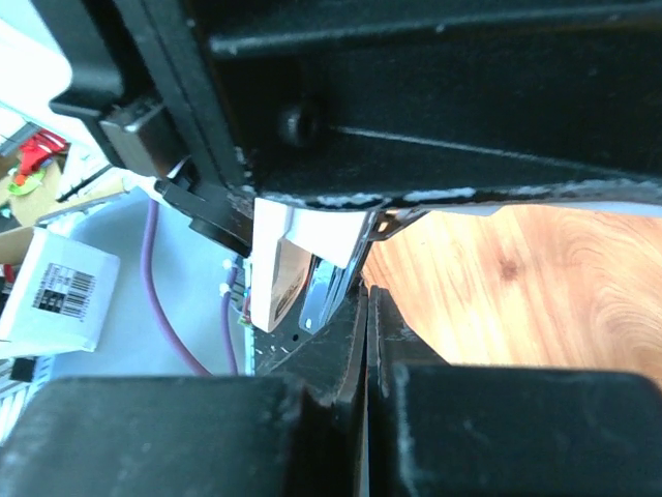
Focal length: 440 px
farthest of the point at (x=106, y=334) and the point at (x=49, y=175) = The point at (x=49, y=175)
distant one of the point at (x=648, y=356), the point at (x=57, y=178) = The point at (x=57, y=178)
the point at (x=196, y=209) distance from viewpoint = 12.0 inches
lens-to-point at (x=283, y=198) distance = 2.5 inches
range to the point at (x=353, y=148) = 2.6 inches
